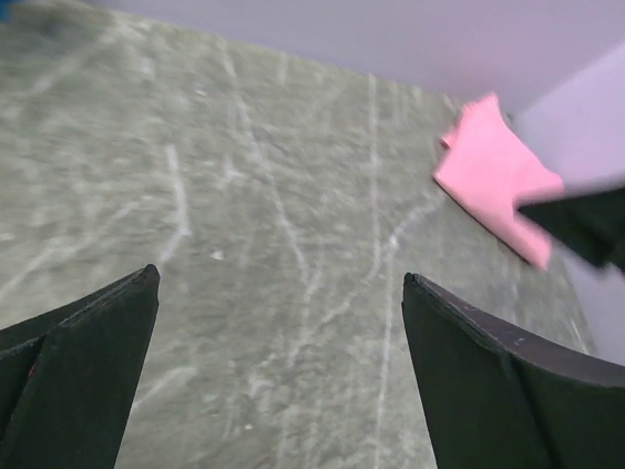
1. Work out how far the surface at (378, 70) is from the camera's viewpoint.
~657 mm
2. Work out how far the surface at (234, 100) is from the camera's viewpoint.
~506 mm
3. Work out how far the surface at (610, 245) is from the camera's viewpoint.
~291 mm
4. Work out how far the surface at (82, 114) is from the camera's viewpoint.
~405 mm
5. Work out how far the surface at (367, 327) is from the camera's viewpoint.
~482 mm
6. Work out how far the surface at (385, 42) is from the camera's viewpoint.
~607 mm
